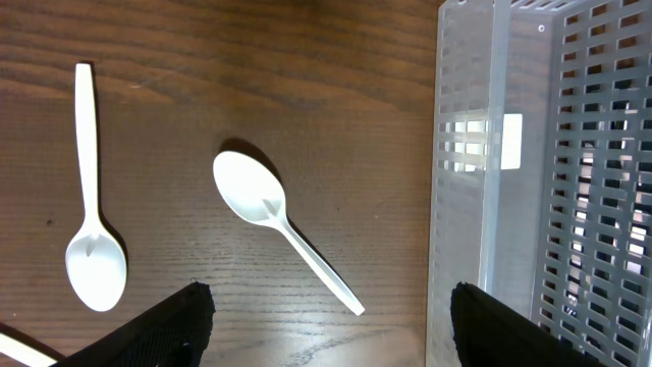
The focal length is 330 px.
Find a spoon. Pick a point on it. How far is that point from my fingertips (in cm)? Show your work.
Where the fingertips would meet: at (325, 301), depth ≈ 9.5 cm
Spoon: at (250, 188), depth ≈ 23.5 cm
Ahead = object depth − fingertip depth = 23.5 − 9.5 = 14.0 cm
Right of the fingertips ≈ -5.5 cm
Down from the fingertips ≈ -3.1 cm
Straight-line distance = √(ahead² + right² + down²) = √(14.0² + (-5.5)² + (-3.1)²) = 15.4 cm
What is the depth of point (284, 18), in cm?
23.1
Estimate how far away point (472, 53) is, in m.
0.204
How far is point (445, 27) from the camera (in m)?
0.240
